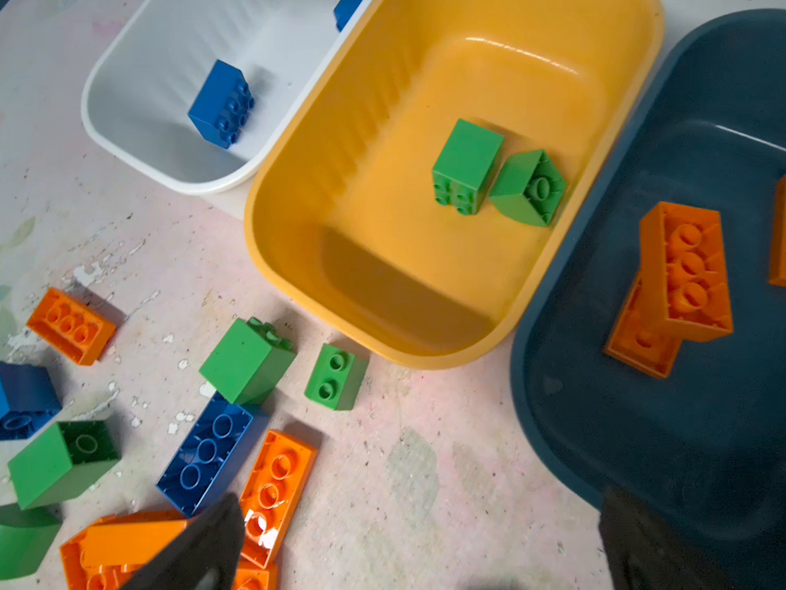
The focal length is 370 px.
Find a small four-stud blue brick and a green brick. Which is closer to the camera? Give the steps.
Small four-stud blue brick: at (223, 104), depth: about 28.1 cm
Green brick: at (68, 455), depth: about 22.3 cm
Depths: 22.3 < 28.1
Closer to the camera: green brick
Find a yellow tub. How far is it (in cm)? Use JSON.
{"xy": [522, 47], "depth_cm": 26.8}
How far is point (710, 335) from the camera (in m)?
0.179
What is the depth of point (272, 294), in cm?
26.3
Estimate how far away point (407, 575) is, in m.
0.205
